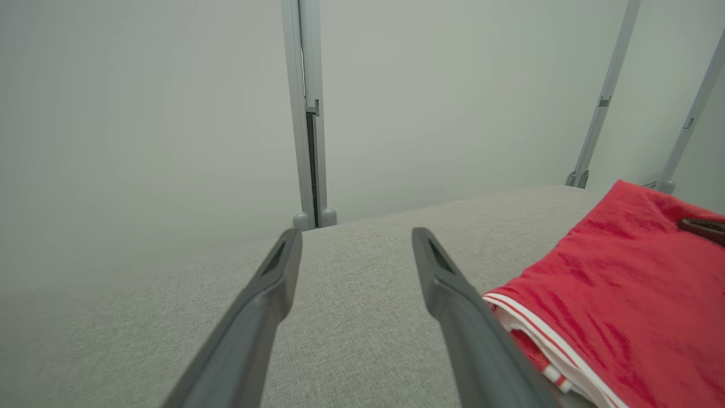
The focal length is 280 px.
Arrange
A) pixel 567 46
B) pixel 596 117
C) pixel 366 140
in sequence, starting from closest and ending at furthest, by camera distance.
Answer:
pixel 366 140 → pixel 567 46 → pixel 596 117

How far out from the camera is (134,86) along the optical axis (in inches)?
18.46

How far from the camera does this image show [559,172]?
1.040 meters

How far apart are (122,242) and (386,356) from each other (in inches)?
25.30

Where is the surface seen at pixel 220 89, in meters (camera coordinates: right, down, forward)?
(-0.273, -0.242, 0.524)

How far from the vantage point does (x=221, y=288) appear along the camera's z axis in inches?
10.67

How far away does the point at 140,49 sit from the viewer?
0.451 m

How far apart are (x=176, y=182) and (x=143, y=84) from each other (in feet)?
0.607

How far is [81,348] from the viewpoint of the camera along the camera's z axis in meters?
0.205

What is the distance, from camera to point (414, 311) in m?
0.234

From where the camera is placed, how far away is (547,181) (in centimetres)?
102.8

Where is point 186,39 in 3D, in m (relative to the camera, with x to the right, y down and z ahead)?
(-0.309, -0.309, 0.470)

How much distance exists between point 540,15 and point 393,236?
783mm

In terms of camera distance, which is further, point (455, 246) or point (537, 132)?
point (537, 132)

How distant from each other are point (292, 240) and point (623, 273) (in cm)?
28.2

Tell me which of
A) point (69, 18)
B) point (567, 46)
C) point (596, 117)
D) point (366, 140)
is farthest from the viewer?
point (596, 117)

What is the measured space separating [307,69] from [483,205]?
438 mm

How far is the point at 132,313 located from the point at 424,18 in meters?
0.725

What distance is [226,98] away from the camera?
0.534 meters

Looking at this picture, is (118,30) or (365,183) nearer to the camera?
(118,30)

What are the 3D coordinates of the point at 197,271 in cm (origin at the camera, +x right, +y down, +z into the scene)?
(-18.1, 6.0, 30.2)

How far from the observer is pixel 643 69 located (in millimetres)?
910
